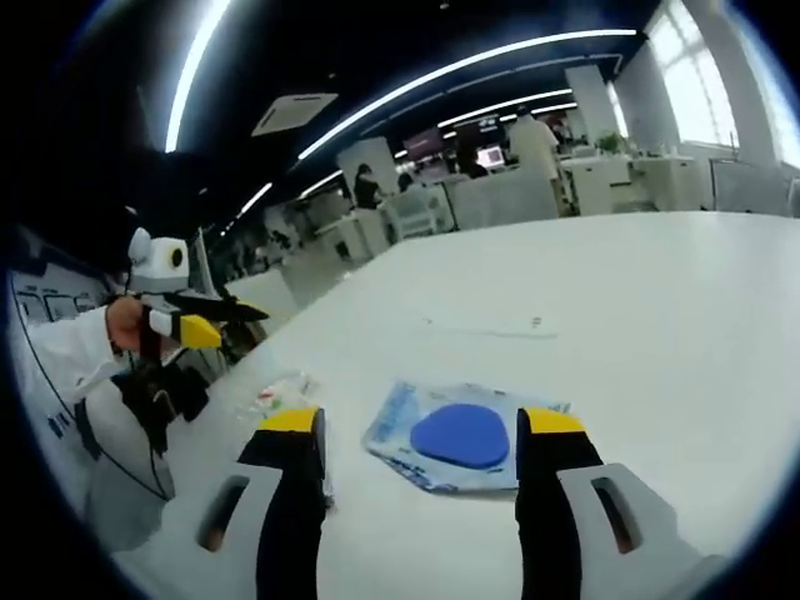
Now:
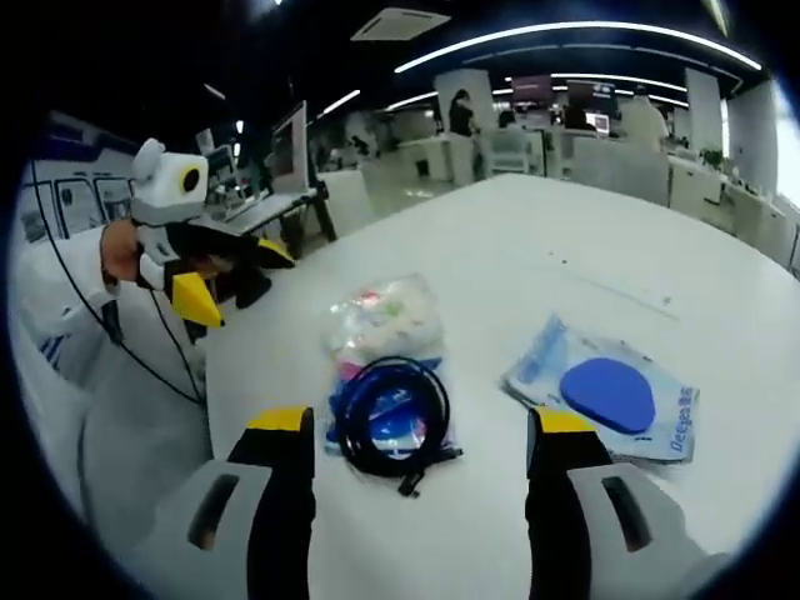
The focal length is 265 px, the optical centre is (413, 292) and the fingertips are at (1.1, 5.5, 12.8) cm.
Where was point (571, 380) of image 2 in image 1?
[419, 432]
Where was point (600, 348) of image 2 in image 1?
[448, 396]
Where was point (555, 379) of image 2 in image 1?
[406, 434]
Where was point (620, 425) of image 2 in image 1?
[469, 463]
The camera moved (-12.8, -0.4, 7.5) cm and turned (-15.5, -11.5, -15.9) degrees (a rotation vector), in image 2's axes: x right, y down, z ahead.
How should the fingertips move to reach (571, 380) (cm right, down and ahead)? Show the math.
Match in image 1: (419, 432)
Lens distortion: too large to triangulate
Depth ≈ 21.8 cm
Right of the camera ≈ 15.6 cm
Down from the camera ≈ 8.8 cm
Offset = (right, down, depth) − fingertips = (15.6, 8.8, 21.8) − (1.1, 5.5, 12.8) = (14.5, 3.3, 9.0) cm
Between the fingers? no
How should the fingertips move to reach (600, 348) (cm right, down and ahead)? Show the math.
Match in image 1: (448, 396)
Lens distortion: too large to triangulate
Depth ≈ 23.4 cm
Right of the camera ≈ 20.5 cm
Down from the camera ≈ 6.2 cm
Offset = (right, down, depth) − fingertips = (20.5, 6.2, 23.4) − (1.1, 5.5, 12.8) = (19.4, 0.7, 10.6) cm
Between the fingers? no
